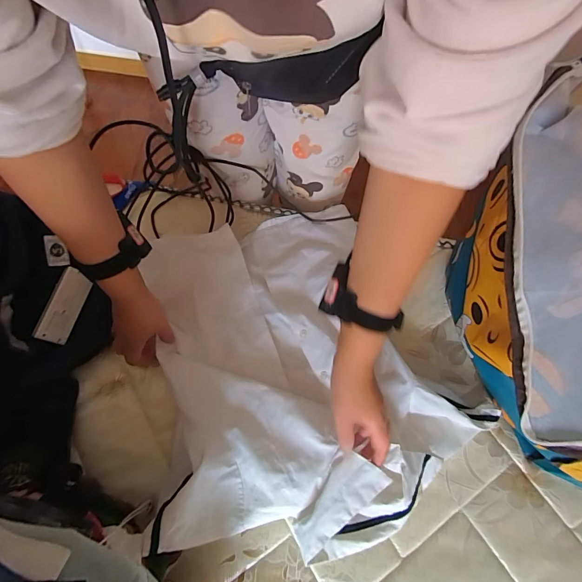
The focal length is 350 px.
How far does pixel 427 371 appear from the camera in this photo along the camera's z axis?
1.836 feet

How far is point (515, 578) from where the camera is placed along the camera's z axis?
1.432ft

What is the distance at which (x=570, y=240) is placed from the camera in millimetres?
248

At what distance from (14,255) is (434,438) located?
0.668m

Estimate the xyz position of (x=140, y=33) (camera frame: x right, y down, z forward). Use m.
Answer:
(-0.119, -0.203, 0.277)

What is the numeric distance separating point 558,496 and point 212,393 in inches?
19.37

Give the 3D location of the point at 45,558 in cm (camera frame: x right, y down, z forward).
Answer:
(-17.6, 19.2, 25.3)

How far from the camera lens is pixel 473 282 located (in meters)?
0.442

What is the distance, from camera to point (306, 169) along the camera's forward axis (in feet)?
2.102

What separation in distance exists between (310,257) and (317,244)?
0.029 meters

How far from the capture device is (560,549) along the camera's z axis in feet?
1.474

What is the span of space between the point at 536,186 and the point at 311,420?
1.205 feet

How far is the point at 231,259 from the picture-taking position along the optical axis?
609 mm

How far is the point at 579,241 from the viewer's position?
24.3cm

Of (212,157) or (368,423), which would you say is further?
(212,157)

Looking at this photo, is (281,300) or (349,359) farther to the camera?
(281,300)

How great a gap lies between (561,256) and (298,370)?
367 millimetres

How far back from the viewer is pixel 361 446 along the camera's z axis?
1.510 ft

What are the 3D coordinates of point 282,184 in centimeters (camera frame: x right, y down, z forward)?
(-1.8, -22.0, 72.3)

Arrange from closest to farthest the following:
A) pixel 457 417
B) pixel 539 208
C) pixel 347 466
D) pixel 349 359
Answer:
pixel 539 208 → pixel 349 359 → pixel 347 466 → pixel 457 417

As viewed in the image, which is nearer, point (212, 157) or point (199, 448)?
point (199, 448)

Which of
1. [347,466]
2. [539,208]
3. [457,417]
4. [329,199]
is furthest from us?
[329,199]

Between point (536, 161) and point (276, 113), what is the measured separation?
0.409 metres
